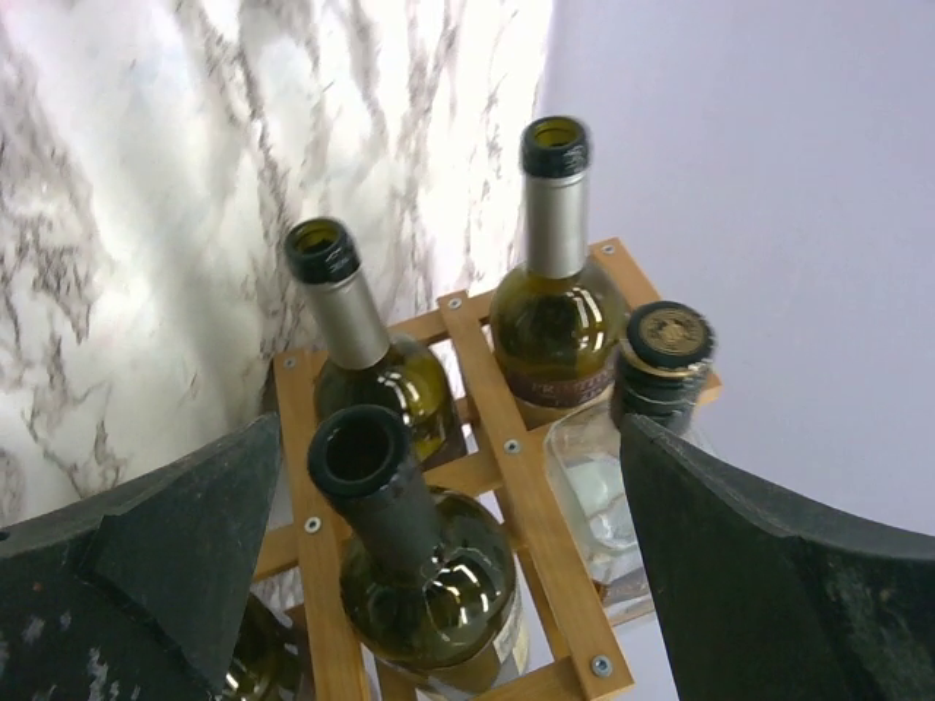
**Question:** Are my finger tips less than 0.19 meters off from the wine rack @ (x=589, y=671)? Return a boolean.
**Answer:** true

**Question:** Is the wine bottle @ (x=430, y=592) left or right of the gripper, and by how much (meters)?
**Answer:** left by 0.010 meters

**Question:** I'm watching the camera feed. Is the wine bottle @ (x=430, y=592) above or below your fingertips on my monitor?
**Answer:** below

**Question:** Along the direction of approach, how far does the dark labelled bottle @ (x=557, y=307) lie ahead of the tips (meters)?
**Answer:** around 0.121 meters

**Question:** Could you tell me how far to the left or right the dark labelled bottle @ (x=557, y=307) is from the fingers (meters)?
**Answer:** right by 0.049 meters

